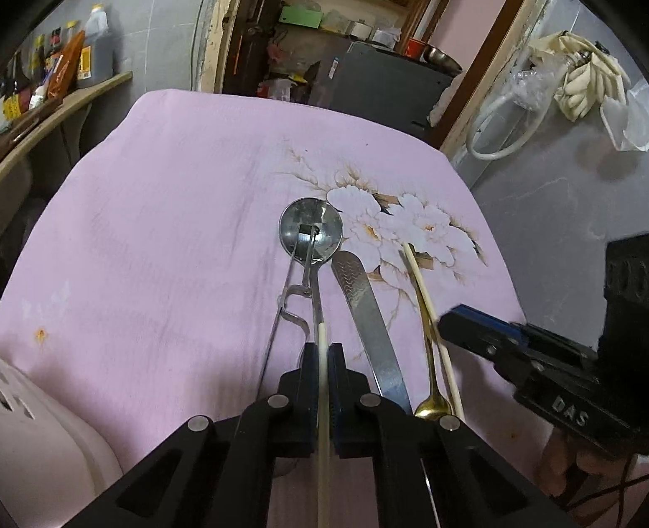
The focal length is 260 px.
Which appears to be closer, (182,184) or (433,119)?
(182,184)

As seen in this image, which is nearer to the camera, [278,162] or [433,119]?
[278,162]

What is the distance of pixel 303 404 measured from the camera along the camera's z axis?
0.246ft

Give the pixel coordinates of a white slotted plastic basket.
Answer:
[33, 432]

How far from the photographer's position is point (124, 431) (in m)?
0.074

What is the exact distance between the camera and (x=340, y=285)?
162 mm

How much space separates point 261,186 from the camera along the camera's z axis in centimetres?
20.0

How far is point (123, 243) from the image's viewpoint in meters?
0.132

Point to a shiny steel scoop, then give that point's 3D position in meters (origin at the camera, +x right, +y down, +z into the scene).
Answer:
(311,231), at (-0.008, -0.021, 0.167)

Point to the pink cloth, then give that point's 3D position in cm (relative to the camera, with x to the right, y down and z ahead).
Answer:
[159,244], at (-10.6, -1.5, 14.1)

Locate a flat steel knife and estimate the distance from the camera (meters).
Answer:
(363, 303), 0.157 meters

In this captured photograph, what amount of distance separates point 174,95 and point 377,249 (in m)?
0.335

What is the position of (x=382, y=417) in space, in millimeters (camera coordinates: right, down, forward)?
(18, 46, 67)

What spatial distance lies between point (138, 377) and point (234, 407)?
0.052 metres

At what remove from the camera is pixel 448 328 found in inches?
5.44

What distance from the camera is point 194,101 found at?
0.254 meters

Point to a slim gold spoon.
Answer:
[432,407]

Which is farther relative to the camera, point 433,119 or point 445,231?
point 433,119

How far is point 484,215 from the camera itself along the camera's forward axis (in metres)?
0.664

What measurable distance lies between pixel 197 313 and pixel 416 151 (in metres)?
0.349

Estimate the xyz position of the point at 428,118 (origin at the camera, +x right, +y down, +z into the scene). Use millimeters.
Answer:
(437, -621, 897)

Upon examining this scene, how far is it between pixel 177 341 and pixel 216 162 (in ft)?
0.528
